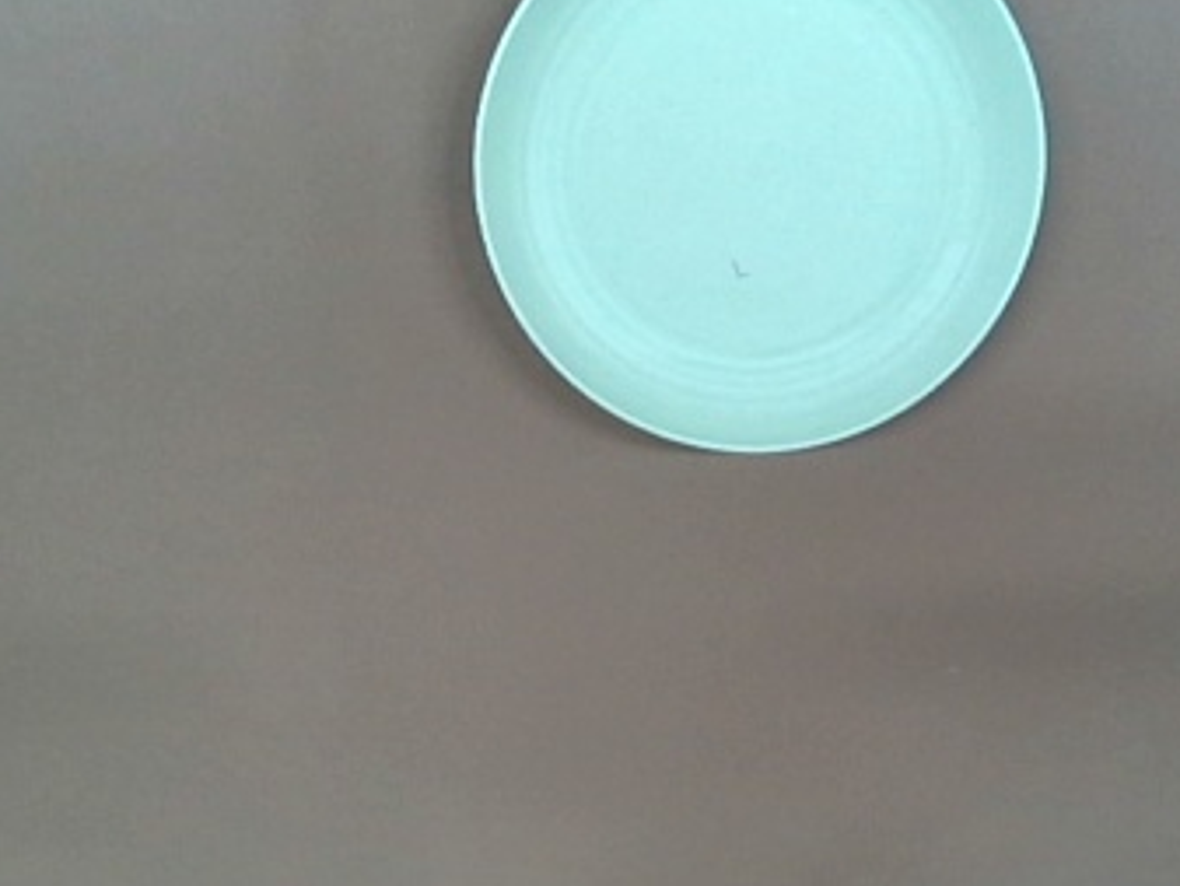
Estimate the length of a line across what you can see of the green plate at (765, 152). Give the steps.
Real size ≈ 22.5 cm
Opposite edges: (477, 159), (1045, 159)
Apparent size = 1045 - 477 = 568 px
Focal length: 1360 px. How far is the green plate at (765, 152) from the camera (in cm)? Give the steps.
Distance from the camera = focal length · real size / apparent size = 1360 · 22.5 / 568 = 53.9 cm
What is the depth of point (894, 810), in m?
0.617
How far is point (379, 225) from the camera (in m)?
0.553
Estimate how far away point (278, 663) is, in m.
0.593
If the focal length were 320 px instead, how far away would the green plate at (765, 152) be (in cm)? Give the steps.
Distance from the camera = focal length · real size / apparent size = 320 · 22.5 / 568 = 12.7 cm
